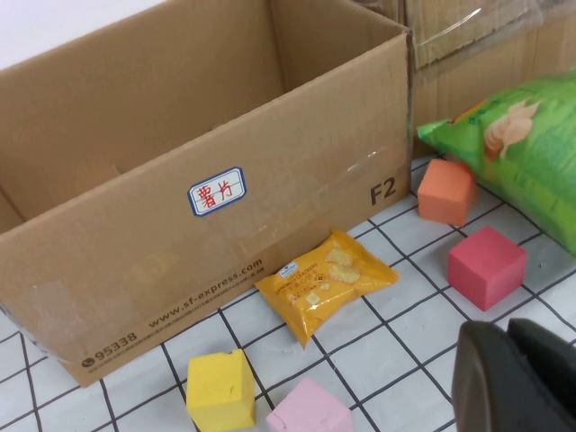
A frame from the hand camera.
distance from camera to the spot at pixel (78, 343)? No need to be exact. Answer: approx. 14 inches
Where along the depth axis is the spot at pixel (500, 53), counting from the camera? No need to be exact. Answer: approx. 18 inches
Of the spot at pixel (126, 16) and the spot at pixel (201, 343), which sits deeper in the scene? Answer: the spot at pixel (126, 16)
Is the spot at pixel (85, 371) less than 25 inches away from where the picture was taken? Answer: yes
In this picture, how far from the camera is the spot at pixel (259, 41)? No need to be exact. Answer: approx. 21 inches
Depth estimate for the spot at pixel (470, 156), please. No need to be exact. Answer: approx. 16 inches
